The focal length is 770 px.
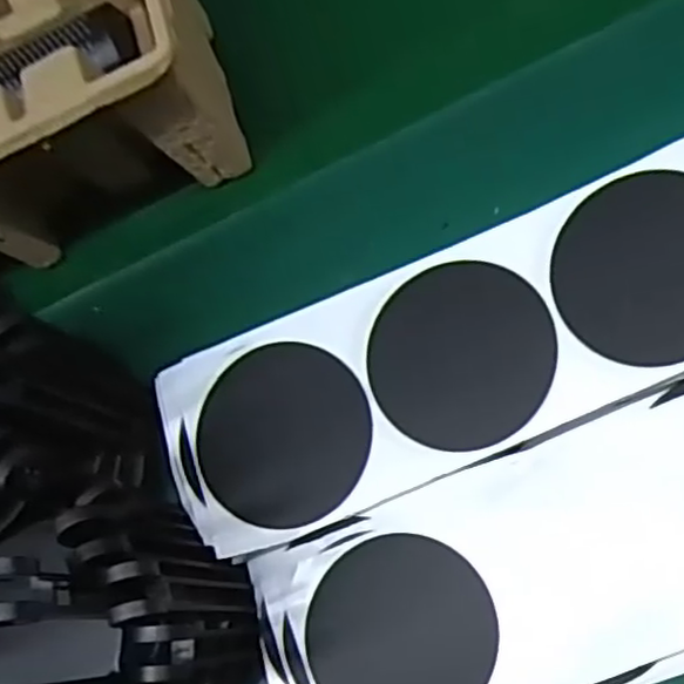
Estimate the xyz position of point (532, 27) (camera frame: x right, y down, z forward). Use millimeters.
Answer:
(170, -263, 723)

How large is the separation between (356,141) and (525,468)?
0.39 meters

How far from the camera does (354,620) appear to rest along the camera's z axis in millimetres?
364

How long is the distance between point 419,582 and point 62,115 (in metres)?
0.29

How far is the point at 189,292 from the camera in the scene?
50.0 centimetres

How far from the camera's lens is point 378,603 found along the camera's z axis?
36.2 cm

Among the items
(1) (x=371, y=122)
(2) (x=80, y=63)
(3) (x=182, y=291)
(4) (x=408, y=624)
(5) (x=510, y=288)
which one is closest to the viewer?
(4) (x=408, y=624)

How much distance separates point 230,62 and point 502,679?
473 mm

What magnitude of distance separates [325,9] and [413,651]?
500 mm

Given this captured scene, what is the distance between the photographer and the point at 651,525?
1.141 ft

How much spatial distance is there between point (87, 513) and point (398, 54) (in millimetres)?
499

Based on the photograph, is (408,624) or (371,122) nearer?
(408,624)

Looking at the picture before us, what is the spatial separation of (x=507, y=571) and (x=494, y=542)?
1.5 cm

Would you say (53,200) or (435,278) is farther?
(53,200)

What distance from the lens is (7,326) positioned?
15.92 inches

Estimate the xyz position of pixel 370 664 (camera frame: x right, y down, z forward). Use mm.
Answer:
(13, 155, 353)

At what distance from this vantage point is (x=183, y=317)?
0.51 meters

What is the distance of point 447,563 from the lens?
35.6cm

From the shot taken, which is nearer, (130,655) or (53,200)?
(130,655)

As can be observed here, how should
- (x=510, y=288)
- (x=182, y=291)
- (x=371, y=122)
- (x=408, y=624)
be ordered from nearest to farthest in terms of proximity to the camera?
(x=408, y=624) < (x=510, y=288) < (x=182, y=291) < (x=371, y=122)

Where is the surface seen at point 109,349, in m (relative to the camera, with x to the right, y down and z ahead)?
(-0.137, 0.010, 0.514)

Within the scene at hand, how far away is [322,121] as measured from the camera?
666 mm

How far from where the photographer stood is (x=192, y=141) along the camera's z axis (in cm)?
48.7
